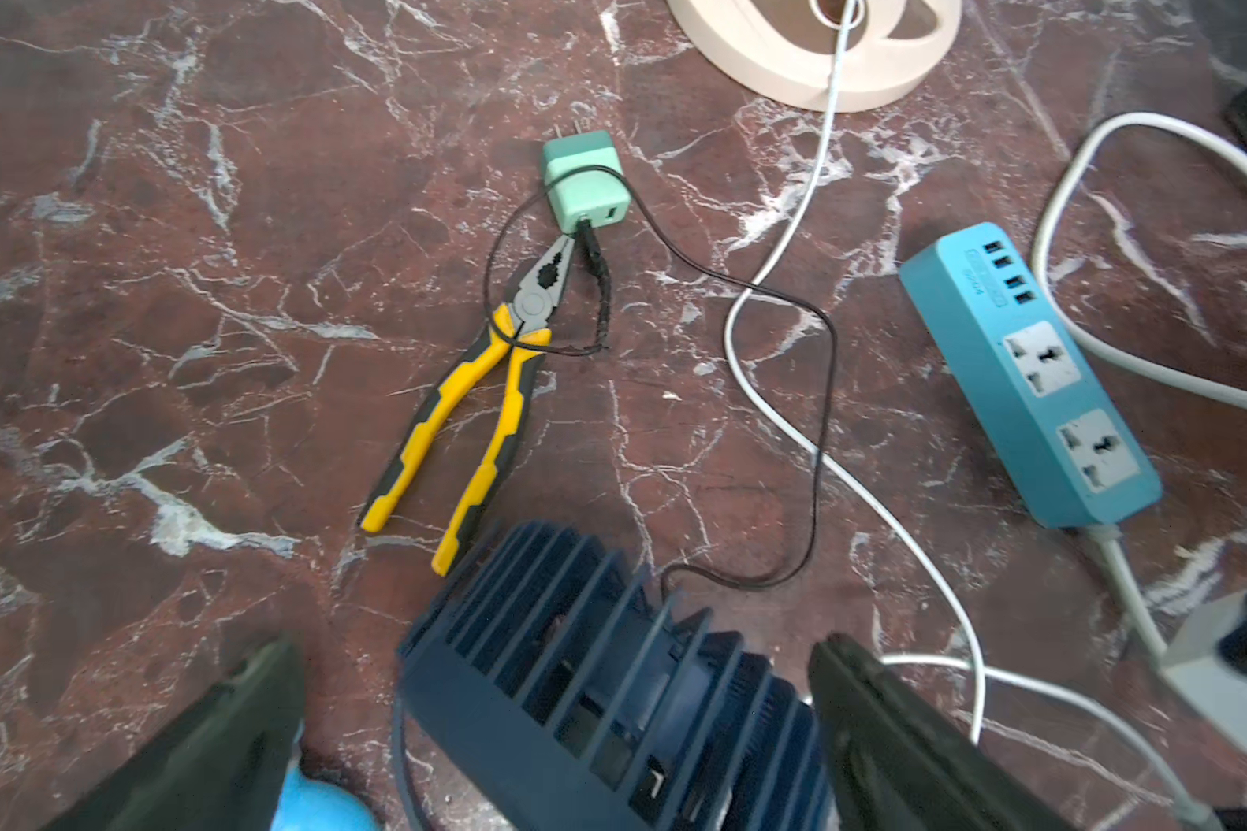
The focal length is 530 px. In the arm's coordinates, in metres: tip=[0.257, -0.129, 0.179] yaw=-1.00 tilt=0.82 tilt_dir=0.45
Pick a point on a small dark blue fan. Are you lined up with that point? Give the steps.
Small dark blue fan: at (603, 687)
Spot straight below the gripper: (530, 621)
Error right in the image: about 0.018 m
Error up in the image: about -0.014 m
Image right, in the arm's axes = (cos(yaw), sin(yaw)) = (cos(-1.00), sin(-1.00)) = (0.540, -0.841)
Image up, in the arm's axes = (-sin(yaw), cos(yaw)) = (0.841, 0.540)
Move = error right * image right + error up * image up = 0.018 * (0.540, -0.841) + (-0.014) * (0.841, 0.540) = (-0.002, -0.023) m
New position = tip + move = (0.257, -0.129) + (-0.002, -0.023) = (0.255, -0.152) m
Length of the move = sqrt((-0.002)^2 + (-0.023)^2) = 0.023 m
Lined up (within 0.02 m)? 0.023 >= 0.02, so no
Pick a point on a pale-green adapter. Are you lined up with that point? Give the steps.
Pale-green adapter: at (582, 184)
Spot straight below the gripper: (530, 621)
Error right in the image: about 0.034 m
Error up in the image: about 0.199 m
Image right, in the arm's axes = (cos(yaw), sin(yaw)) = (cos(-1.00), sin(-1.00)) = (0.540, -0.841)
Image up, in the arm's axes = (-sin(yaw), cos(yaw)) = (0.841, 0.540)
Move = error right * image right + error up * image up = 0.034 * (0.540, -0.841) + 0.199 * (0.841, 0.540) = (0.186, 0.079) m
New position = tip + move = (0.257, -0.129) + (0.186, 0.079) = (0.443, -0.050) m
Length of the move = sqrt(0.186^2 + 0.079^2) = 0.202 m
Lined up (within 0.02 m)? 0.202 >= 0.02, so no
